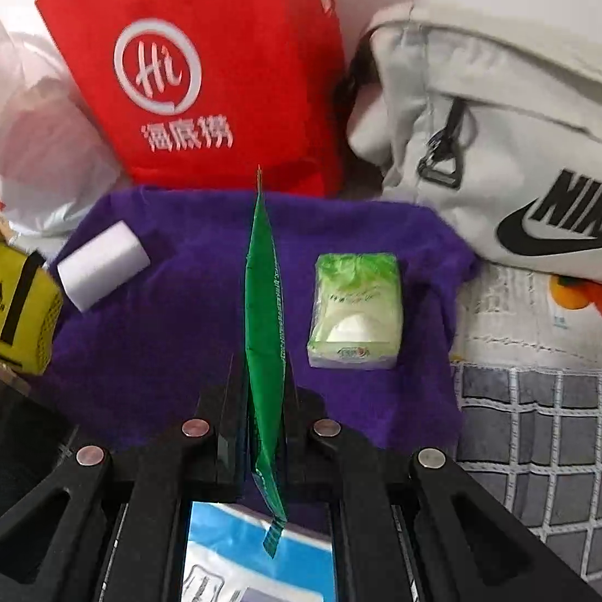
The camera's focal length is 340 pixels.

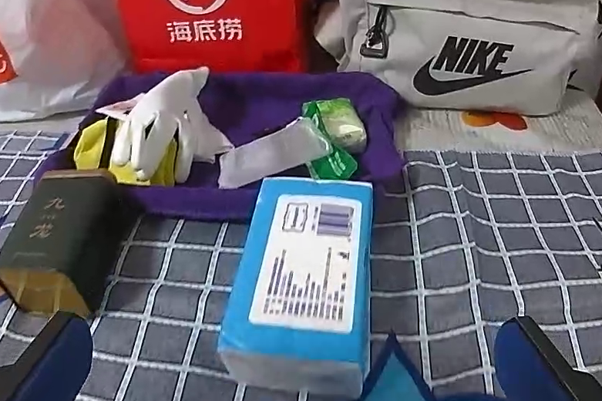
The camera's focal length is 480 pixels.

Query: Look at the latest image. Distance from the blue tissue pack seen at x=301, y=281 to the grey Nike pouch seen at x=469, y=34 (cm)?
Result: The distance separating the grey Nike pouch seen at x=469, y=34 and the blue tissue pack seen at x=301, y=281 is roughly 35.3 cm.
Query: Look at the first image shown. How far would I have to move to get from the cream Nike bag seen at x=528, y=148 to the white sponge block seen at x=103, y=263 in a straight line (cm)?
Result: The Euclidean distance from the cream Nike bag seen at x=528, y=148 to the white sponge block seen at x=103, y=263 measures 33.0 cm.
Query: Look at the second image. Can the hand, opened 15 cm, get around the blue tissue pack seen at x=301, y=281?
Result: Yep.
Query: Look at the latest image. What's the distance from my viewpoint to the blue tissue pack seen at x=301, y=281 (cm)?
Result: Looking through the camera, the blue tissue pack seen at x=301, y=281 is about 30.4 cm away.
